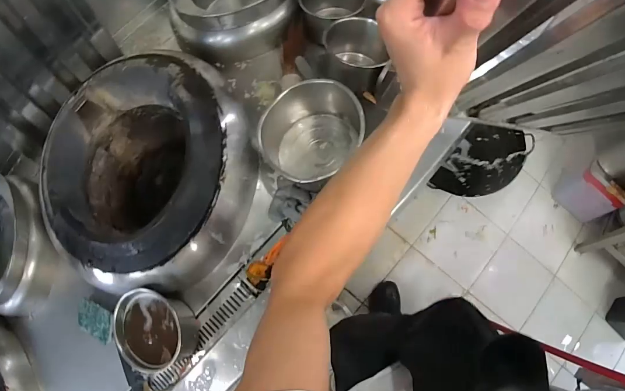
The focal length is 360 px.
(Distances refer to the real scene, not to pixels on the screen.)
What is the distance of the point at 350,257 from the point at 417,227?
1.175 meters

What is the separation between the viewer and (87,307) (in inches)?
27.08

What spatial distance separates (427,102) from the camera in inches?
10.01

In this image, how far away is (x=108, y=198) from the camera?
84.5cm

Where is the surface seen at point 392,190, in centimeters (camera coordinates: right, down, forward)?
(6.8, -0.4, 30.5)

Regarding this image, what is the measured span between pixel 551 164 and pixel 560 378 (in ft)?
3.407

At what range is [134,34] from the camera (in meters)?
0.915

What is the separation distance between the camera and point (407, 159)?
0.932 ft

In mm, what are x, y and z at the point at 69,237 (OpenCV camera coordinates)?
(-511, 93, 625)

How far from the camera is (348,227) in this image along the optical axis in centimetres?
31.7

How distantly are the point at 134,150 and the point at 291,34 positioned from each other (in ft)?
1.729

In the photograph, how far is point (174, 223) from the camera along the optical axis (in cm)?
61.6

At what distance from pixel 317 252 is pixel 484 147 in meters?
1.329

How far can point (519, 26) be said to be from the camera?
198mm

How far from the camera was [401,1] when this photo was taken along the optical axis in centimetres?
21.7

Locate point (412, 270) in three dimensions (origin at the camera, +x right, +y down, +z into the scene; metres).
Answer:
(0.402, 0.309, 1.414)
